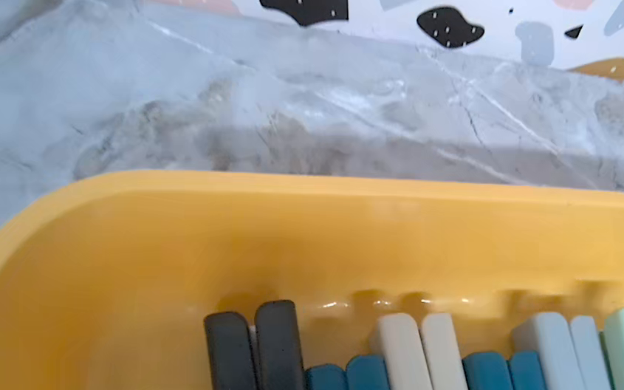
Which is farther away in this picture, pixel (108, 99) or pixel (416, 200)? Reply in plain English. I'd go with pixel (108, 99).
Give me the direct distance from pixel (301, 209) to pixel (439, 63). Answer in cm. Reply in plain English. 18.9 centimetres or so.
Which is the far one, pixel (301, 209) or pixel (199, 89)? Reply in plain English. I'd go with pixel (199, 89).
How far is pixel (199, 89) from pixel (108, 99)? Answer in cm. Reply in plain English. It comes to 4.3 centimetres.
